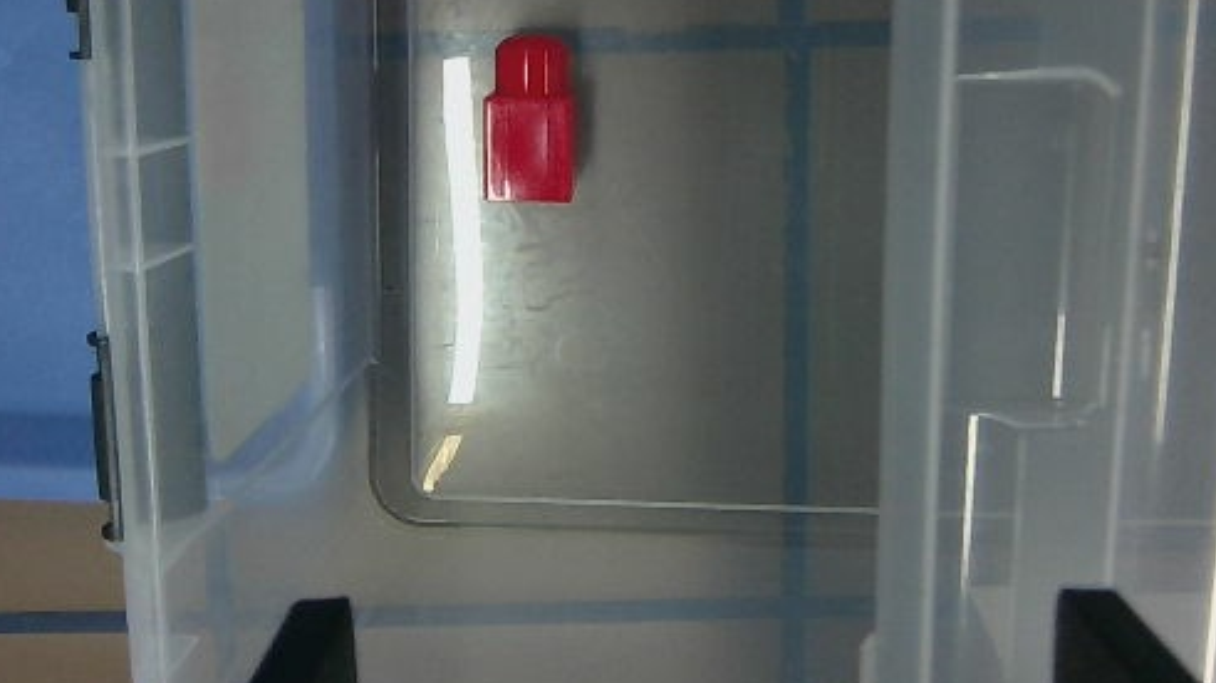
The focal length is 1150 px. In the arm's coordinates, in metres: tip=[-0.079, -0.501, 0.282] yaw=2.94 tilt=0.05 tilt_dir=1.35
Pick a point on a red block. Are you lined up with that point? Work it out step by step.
Red block: at (528, 105)
Going straight down, the gripper lands at: (646, 235)
Gap right in the image ≈ -0.041 m
Gap up in the image ≈ 0.054 m
Image right, in the arm's axes = (cos(yaw), sin(yaw)) = (cos(2.94), sin(2.94)) = (-0.980, 0.200)
Image up, in the arm's axes = (-sin(yaw), cos(yaw)) = (-0.200, -0.980)
Move = gap right × image right + gap up × image up = -0.041 × (-0.980, 0.200) + 0.054 × (-0.200, -0.980) = (0.029, -0.061) m
New position = tip + move = (-0.079, -0.501) + (0.029, -0.061) = (-0.050, -0.562) m
Distance to move = √(0.029² + (-0.061)²) = 0.068 m
Lined up (within 0.02 m)? 0.068 ≥ 0.02, so no
